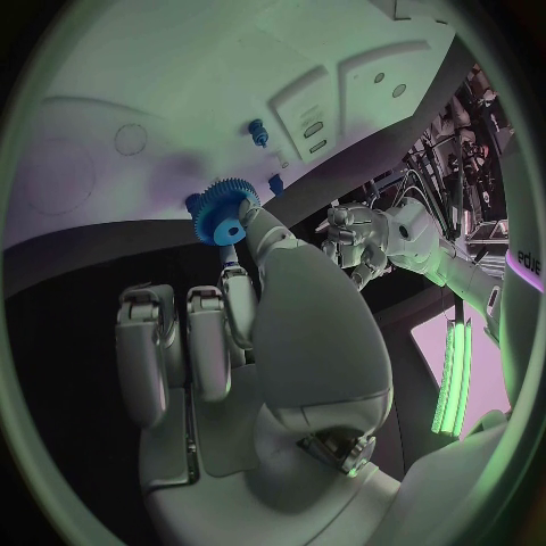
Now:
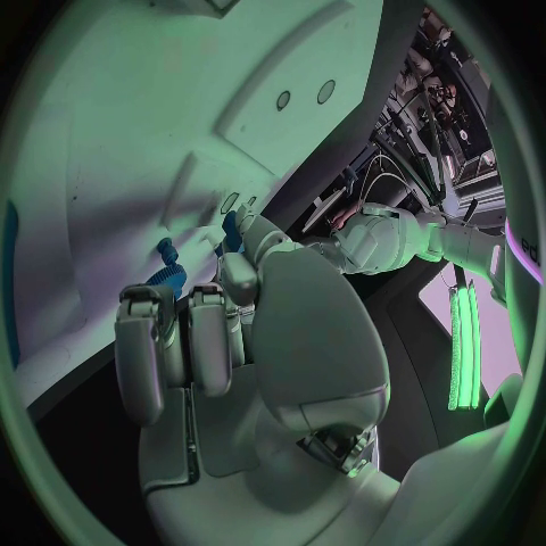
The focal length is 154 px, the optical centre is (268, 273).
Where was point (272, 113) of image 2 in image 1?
[371, 82]
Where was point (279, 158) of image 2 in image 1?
[354, 121]
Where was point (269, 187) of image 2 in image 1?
[335, 144]
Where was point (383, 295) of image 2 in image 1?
[377, 320]
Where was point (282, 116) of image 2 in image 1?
[373, 89]
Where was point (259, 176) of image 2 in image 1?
[336, 128]
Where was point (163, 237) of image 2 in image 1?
[261, 119]
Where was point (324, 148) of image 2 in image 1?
[374, 141]
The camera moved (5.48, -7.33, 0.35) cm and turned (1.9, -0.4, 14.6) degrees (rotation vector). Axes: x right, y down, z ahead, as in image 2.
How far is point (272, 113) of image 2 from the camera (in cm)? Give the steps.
Match in image 1: (371, 82)
Lens distortion: too large to triangulate
Depth ≈ 8.1 cm
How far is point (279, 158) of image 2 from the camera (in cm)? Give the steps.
Match in image 1: (354, 121)
Lens distortion: too large to triangulate
Depth ≈ 13.5 cm
